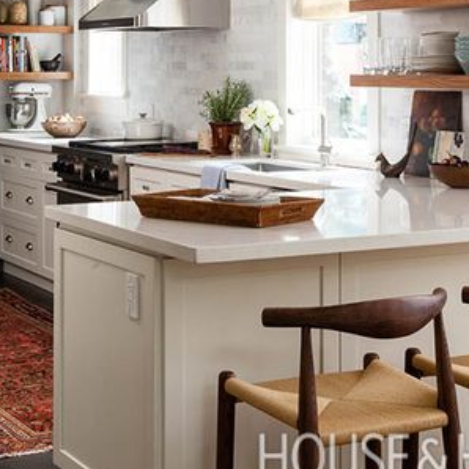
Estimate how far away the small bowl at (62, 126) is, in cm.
810.2
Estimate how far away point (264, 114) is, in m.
6.086
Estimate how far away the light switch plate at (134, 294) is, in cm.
329.7
